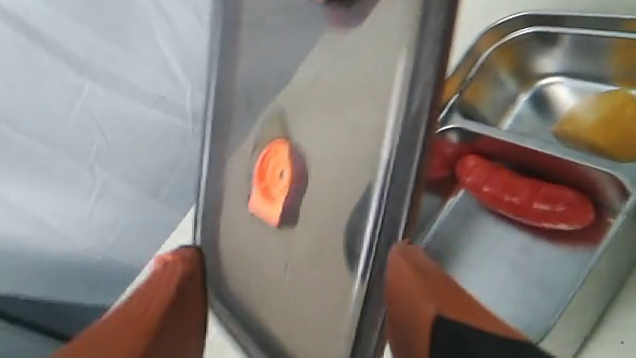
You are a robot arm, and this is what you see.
How far off are the gripper fingertips from the sausage at (x=531, y=202)? Roughly is fine. The separation between the fingertips and the sausage at (x=531, y=202) measures 0.24 meters.
